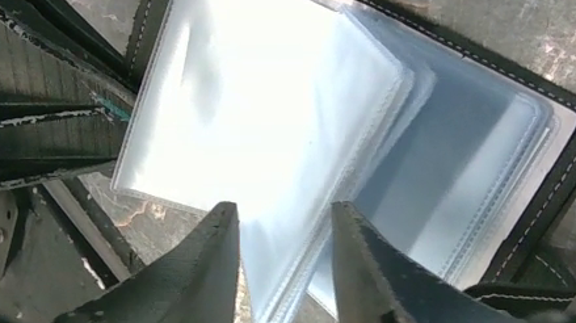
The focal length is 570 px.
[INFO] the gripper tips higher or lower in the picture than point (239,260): higher
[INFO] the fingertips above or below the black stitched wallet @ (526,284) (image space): above
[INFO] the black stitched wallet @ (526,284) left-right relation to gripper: right
